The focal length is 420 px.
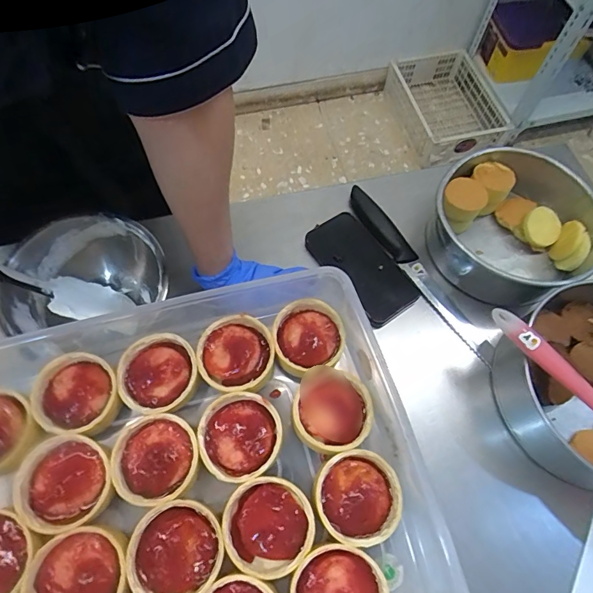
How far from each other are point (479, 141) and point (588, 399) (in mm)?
1419

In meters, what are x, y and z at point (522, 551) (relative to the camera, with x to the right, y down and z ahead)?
(0.214, 0.241, 0.394)

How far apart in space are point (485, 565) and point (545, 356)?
205 millimetres

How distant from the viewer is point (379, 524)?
323 millimetres

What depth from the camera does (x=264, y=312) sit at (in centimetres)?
39.5

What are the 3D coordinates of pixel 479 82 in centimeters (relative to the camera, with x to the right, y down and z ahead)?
(69.0, -80.8, 157.2)

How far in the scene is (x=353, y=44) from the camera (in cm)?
145.9

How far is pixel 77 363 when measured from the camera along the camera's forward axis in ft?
1.20

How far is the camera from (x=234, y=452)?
0.34 meters

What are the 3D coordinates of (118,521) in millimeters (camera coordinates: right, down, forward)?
(-143, 181, 335)

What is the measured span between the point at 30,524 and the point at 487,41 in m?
1.84

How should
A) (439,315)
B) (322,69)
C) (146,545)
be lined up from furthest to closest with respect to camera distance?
(322,69)
(439,315)
(146,545)

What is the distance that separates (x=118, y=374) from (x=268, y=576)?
195 mm

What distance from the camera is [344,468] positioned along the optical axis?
1.108 feet

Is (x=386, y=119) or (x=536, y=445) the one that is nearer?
(x=536, y=445)

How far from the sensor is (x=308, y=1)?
4.397 feet

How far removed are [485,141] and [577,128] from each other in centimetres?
59.5

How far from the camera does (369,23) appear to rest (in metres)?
1.43

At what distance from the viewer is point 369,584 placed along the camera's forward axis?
311 mm

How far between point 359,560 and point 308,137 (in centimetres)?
151.7

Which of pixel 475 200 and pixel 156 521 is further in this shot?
pixel 475 200

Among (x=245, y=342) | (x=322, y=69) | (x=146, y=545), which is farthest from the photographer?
(x=322, y=69)

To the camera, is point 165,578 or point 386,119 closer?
point 165,578
